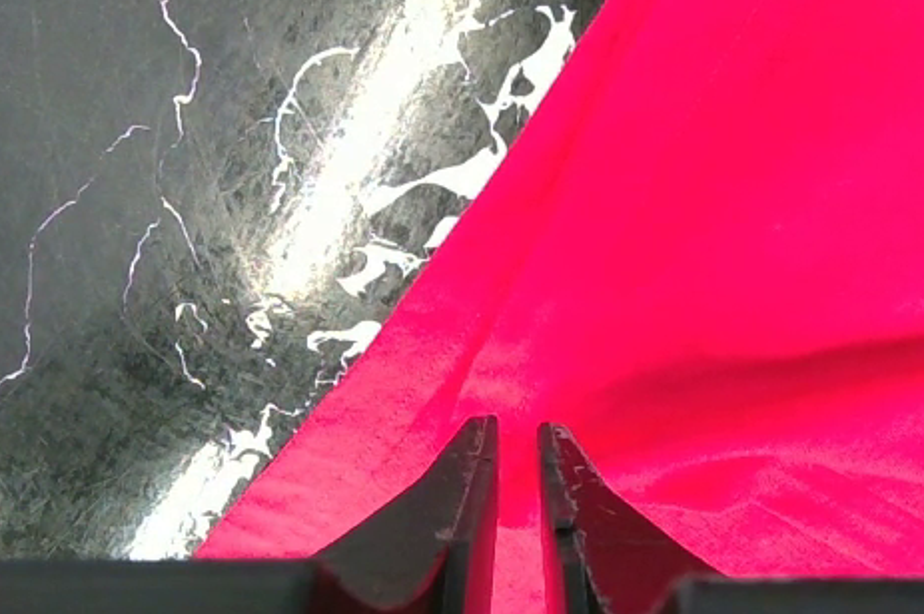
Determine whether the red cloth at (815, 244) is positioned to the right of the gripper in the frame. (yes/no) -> Yes.
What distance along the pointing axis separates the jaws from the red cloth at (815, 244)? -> Roughly 3.3 cm.
